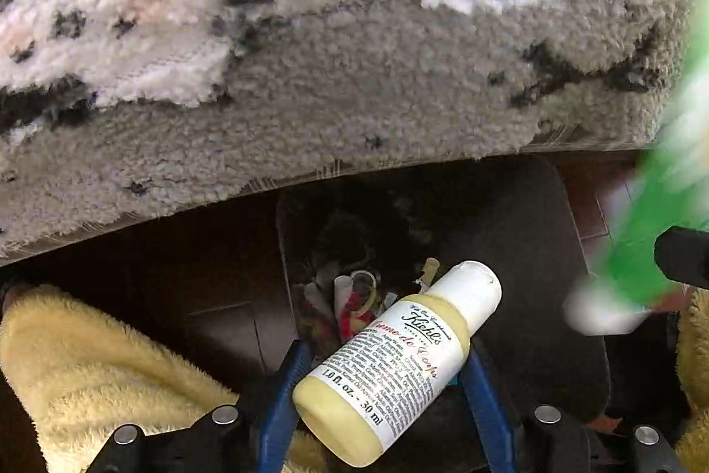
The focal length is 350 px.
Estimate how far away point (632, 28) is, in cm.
9.2
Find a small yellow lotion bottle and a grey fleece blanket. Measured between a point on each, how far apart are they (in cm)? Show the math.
Small yellow lotion bottle: pixel (388, 377), depth ≈ 8.6 cm
Grey fleece blanket: pixel (331, 62), depth ≈ 9.4 cm
Difference across the image ≈ 9.1 cm
Depth difference = 9.4 − 8.6 = 0.8 cm
Straight-line distance = √(difference across the image² + depth difference²) = √(9.1² + 0.8²) = 9.1 cm
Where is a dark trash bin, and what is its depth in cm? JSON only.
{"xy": [549, 211], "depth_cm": 21.9}
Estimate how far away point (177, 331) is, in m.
0.372
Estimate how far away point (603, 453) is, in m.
0.061
